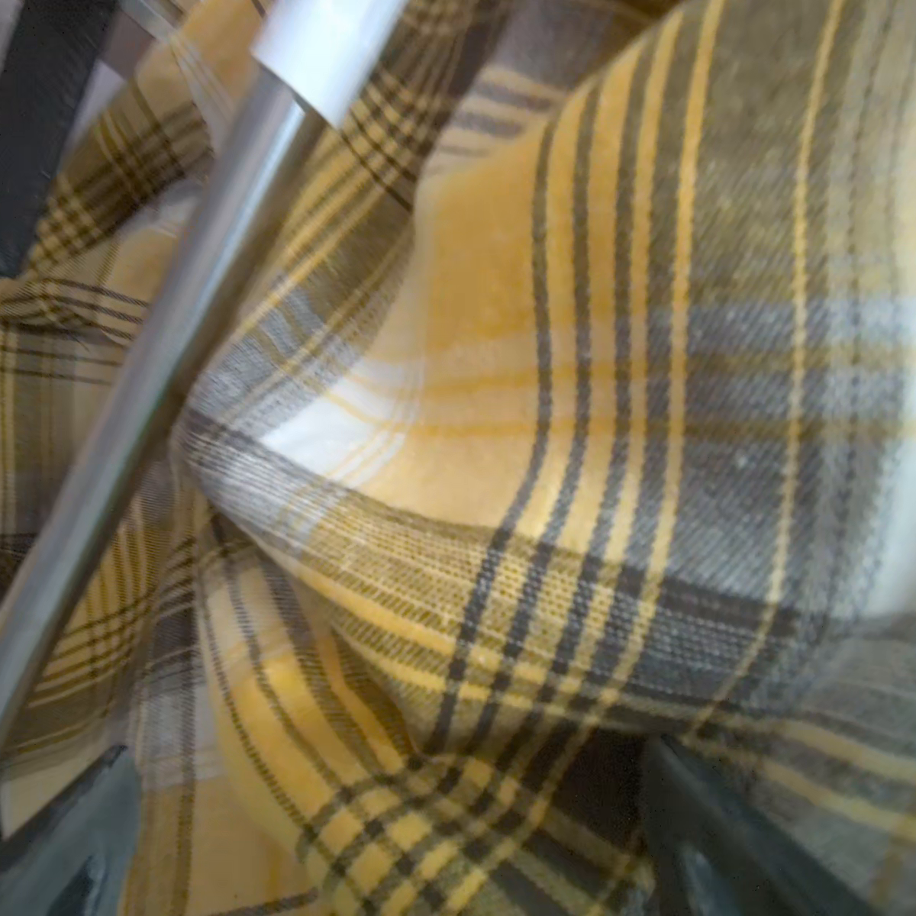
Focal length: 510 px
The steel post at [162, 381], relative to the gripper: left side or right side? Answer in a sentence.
It's left for the steel post at [162, 381].
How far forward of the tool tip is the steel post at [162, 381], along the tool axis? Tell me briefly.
Around 9.6 centimetres forward.
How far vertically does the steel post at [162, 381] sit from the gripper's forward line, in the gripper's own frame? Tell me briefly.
3.7 centimetres up.
